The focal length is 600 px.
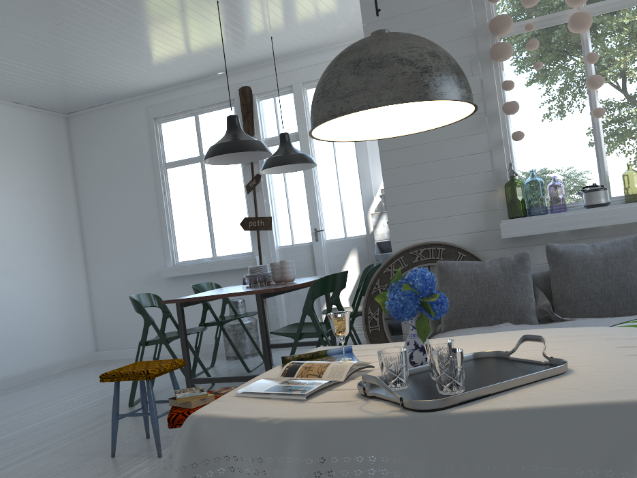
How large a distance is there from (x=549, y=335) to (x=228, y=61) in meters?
6.14

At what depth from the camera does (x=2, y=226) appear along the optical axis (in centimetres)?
768

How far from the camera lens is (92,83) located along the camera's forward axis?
7.75m

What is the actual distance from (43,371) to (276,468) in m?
7.23

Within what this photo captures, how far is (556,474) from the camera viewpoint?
150 cm

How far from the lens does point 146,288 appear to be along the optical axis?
8.57 meters

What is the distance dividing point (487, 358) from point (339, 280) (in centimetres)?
263

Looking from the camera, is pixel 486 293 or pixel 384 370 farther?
pixel 486 293

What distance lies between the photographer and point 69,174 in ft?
29.2

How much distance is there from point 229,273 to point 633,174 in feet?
26.7

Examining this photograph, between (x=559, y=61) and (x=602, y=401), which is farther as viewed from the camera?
(x=559, y=61)

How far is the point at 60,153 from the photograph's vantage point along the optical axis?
879 centimetres

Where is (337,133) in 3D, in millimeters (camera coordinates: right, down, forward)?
(75, -417, 2393)

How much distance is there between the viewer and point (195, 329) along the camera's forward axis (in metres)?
5.84

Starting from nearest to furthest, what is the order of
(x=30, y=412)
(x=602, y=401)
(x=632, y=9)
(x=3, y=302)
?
(x=602, y=401) < (x=632, y=9) < (x=30, y=412) < (x=3, y=302)

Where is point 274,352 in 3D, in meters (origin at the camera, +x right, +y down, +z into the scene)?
(-0.55, 1.41, 7.47)

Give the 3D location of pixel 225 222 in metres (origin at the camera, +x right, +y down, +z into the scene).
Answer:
(-1.26, -0.22, 8.16)

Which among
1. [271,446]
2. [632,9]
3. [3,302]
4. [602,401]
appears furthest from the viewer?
[3,302]

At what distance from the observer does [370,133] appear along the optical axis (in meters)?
2.46

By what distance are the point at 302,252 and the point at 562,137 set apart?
13.0ft

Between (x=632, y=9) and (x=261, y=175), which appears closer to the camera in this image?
(x=632, y=9)

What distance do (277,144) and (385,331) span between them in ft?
12.5

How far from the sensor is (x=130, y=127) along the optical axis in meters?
8.59
